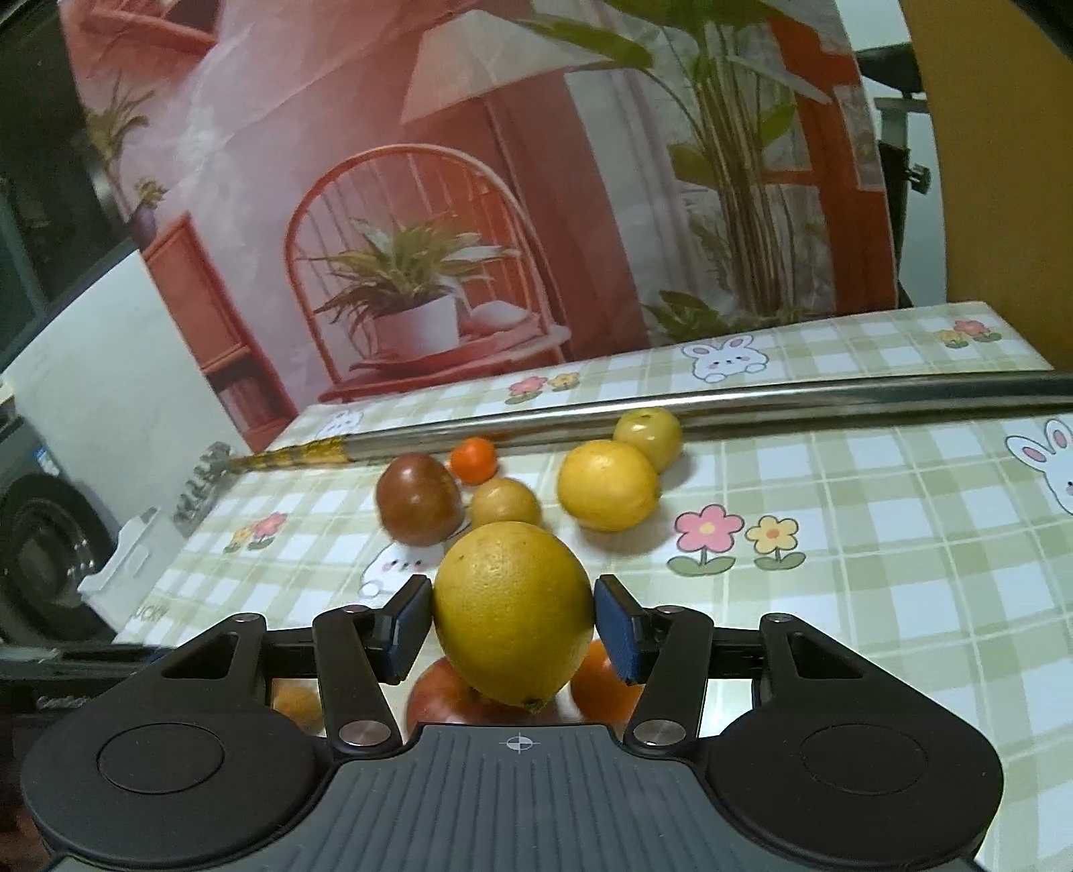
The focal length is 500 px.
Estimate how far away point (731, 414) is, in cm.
32.7
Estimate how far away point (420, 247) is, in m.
0.67
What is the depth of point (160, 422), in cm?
123.3
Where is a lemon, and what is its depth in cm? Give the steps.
Pixel: (609, 485)
Opposite edges: (557, 485), (658, 485)
Span in pixels = 658 - 557 = 101 px
Real span ~ 5.9 cm
Depth = focal length * real span / span in pixels = 500 * 5.9 / 101 = 29.2 cm
